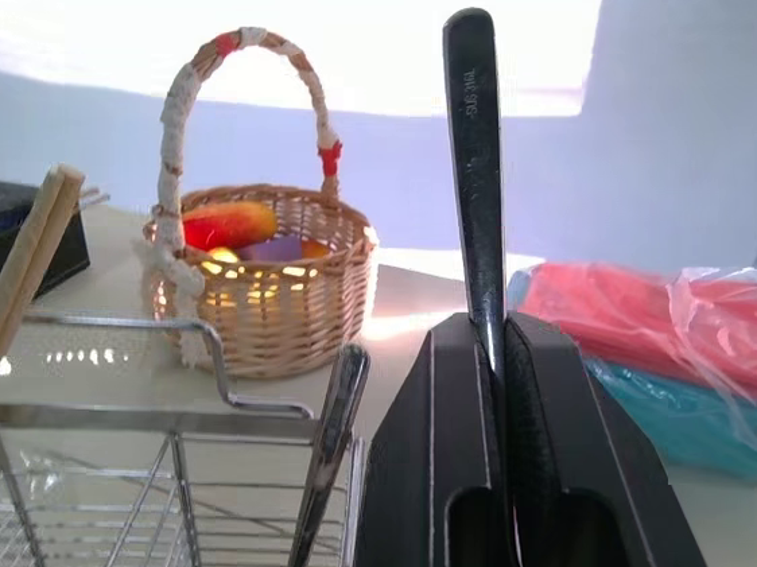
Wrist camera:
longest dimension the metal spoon ~6.1 centimeters
